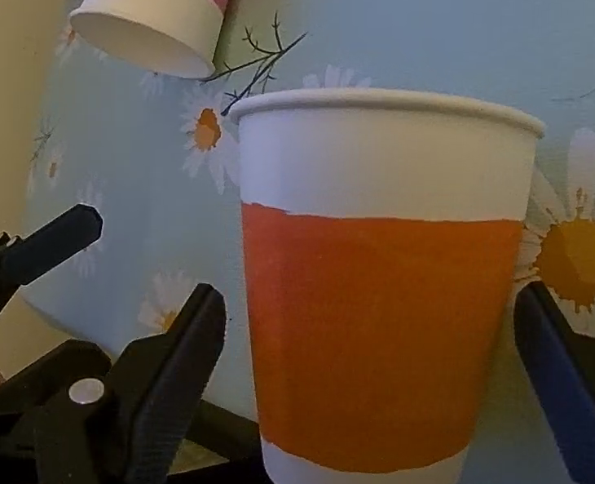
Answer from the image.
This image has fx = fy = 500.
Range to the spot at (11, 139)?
about 651 mm
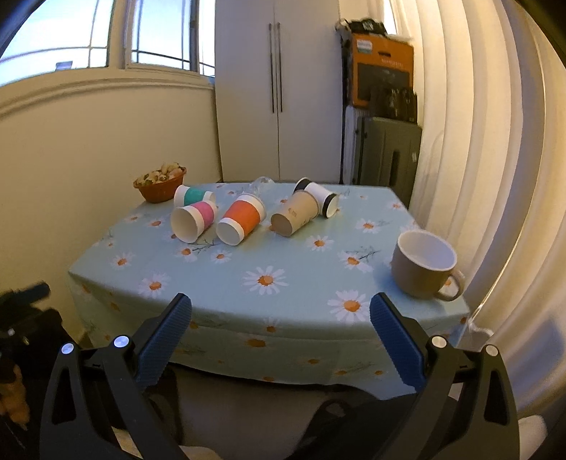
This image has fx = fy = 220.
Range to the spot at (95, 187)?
about 622 mm
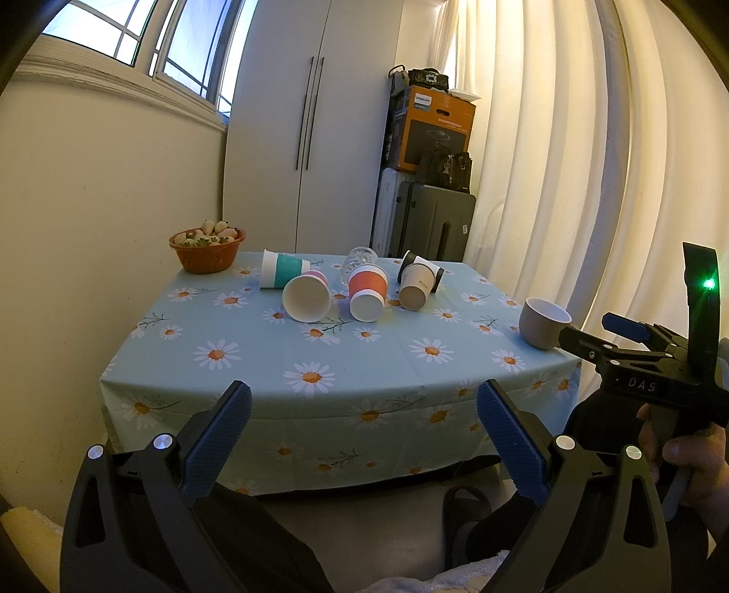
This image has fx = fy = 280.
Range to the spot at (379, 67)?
about 1332 mm
